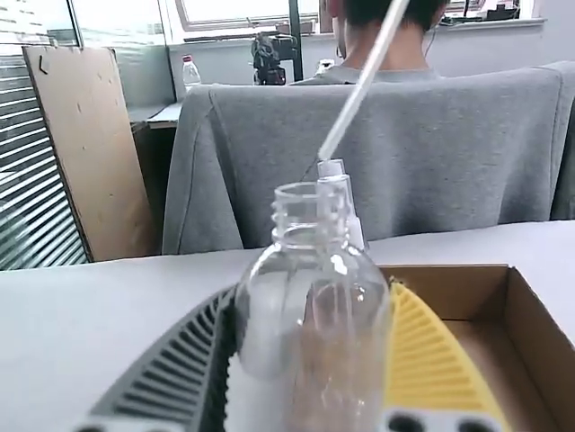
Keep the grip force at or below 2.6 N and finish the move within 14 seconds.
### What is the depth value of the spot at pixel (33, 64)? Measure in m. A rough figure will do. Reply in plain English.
Roughly 0.92 meters.

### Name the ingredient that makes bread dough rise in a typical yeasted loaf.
Yeast

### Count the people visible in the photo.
One

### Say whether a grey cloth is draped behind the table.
Yes

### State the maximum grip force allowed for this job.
2.6 N

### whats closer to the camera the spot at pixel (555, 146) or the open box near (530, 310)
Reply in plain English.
The open box near (530, 310), I think.

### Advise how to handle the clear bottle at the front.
Grip gently and keep it upright

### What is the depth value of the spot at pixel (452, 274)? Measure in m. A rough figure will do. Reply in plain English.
0.34 meters, roughly.

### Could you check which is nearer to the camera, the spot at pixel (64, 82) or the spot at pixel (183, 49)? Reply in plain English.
That's the spot at pixel (64, 82).

